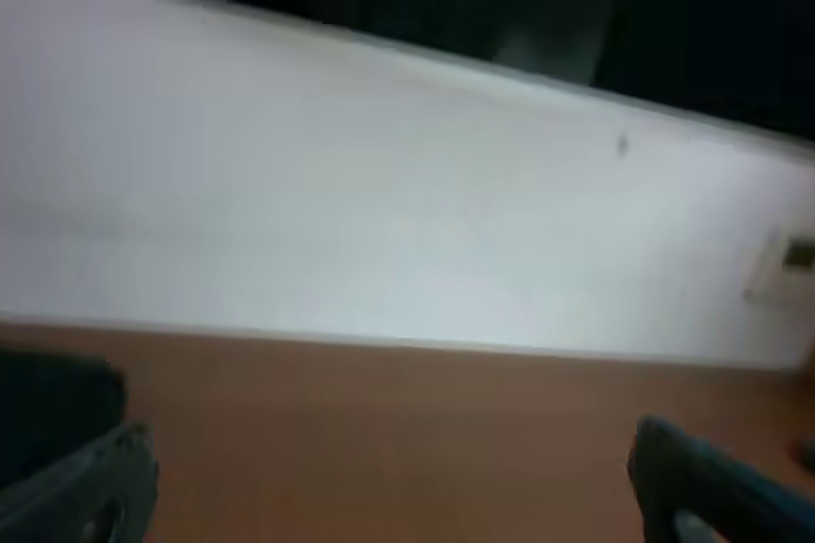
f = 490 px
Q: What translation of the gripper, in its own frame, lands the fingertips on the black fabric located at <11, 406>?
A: left 284 mm; down 174 mm; forward 205 mm
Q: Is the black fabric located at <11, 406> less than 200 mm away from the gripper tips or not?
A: nope
